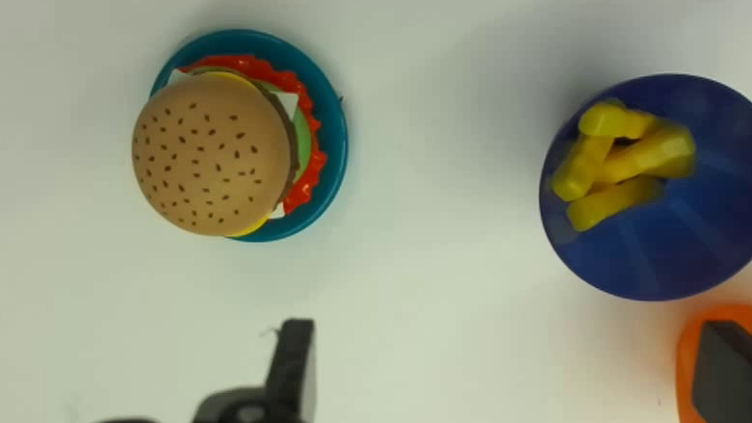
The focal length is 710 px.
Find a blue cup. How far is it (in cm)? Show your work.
Pixel: (701, 232)
Edges: (662, 74), (662, 301)
Span in pixels = 301 - 74 = 227 px
True span ≈ 8.4 cm
Depth = focal length * true span / span in pixels = 710 * 8.4 / 227 = 26.3 cm
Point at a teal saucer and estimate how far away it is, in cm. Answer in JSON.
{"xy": [333, 135], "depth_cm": 31.9}
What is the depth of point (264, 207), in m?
0.289
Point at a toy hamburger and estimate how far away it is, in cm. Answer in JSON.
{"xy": [211, 157], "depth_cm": 27.4}
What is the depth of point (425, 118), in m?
0.322
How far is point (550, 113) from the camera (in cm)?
31.1
